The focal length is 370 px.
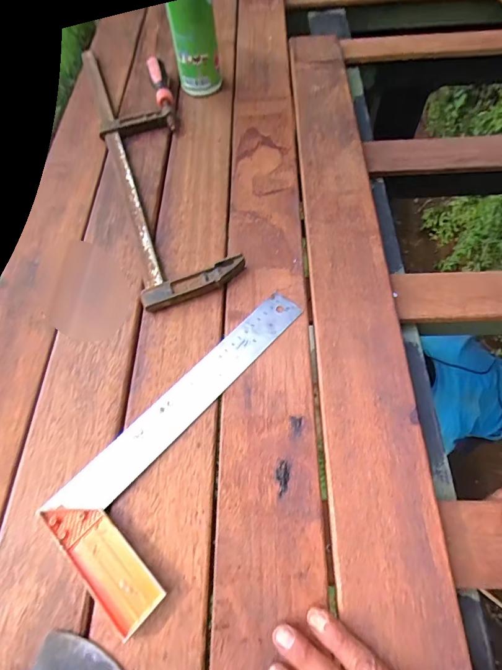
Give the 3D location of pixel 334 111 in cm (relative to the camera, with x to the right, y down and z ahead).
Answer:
(12.7, -33.7, 56.4)

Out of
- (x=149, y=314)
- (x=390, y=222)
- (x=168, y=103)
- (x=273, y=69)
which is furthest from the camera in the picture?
(x=273, y=69)

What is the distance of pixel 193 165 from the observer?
52.3cm

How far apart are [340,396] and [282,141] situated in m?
0.379

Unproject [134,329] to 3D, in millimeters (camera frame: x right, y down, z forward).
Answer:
(-126, -6, 404)

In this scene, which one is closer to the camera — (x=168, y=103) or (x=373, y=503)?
(x=373, y=503)

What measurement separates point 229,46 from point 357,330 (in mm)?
593

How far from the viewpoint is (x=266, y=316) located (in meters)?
0.401

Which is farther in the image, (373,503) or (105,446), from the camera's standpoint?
(105,446)

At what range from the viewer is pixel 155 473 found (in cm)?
33.3

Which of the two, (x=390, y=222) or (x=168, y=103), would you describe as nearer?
(x=390, y=222)

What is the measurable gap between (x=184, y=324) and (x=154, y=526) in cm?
19.4

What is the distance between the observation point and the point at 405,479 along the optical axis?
319 mm

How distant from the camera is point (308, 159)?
1.698 feet

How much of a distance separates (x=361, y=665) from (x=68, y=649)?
0.209 metres

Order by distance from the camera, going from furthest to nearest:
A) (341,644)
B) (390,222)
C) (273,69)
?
1. (273,69)
2. (390,222)
3. (341,644)

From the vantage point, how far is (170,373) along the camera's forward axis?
0.377 meters

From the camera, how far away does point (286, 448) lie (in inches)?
13.32

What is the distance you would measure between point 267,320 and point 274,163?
252mm

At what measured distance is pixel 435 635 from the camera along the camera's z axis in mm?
269

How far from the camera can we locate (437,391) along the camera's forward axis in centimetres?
130.2

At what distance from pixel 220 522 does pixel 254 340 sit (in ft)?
0.561

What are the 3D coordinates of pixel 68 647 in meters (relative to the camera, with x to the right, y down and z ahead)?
(-0.134, 0.229, 0.274)
